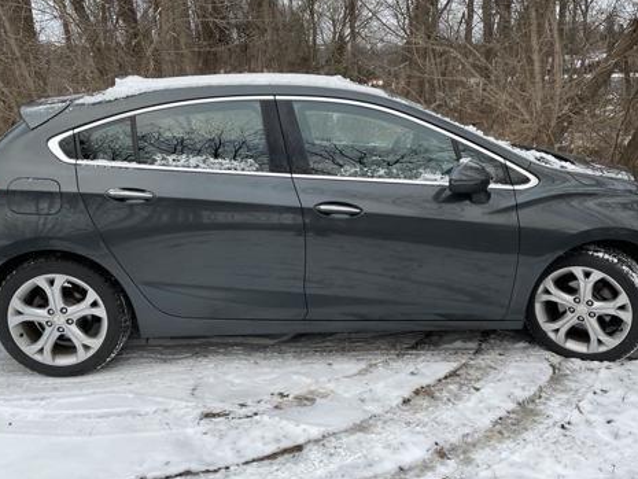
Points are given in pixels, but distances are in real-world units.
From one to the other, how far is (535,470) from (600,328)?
1.25 m

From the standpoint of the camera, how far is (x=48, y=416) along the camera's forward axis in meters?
3.05

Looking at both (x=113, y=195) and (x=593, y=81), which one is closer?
(x=113, y=195)

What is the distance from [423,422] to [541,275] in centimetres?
114

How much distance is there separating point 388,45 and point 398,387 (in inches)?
370

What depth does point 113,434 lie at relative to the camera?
9.45 feet

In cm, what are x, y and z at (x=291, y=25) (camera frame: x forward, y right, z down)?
(1603, -70, -552)

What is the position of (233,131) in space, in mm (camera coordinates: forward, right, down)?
(3376, -460, -588)

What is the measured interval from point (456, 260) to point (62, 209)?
211 centimetres

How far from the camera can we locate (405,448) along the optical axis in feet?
8.94

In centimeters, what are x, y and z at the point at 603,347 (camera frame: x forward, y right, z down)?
(349, 162, 62)

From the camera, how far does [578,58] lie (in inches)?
349

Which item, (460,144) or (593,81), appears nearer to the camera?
(460,144)

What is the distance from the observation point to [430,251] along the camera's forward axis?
11.0ft

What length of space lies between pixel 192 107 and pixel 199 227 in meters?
0.66

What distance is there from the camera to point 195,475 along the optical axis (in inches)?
101

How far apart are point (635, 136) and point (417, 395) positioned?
7.07 meters

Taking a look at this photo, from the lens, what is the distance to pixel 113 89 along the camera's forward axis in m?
3.59

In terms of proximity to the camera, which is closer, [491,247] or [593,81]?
[491,247]

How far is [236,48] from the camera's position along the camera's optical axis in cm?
1240

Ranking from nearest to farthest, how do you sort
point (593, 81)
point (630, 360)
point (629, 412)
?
point (629, 412)
point (630, 360)
point (593, 81)

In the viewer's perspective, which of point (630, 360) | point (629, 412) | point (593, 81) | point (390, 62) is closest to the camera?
point (629, 412)

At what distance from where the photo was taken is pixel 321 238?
130 inches
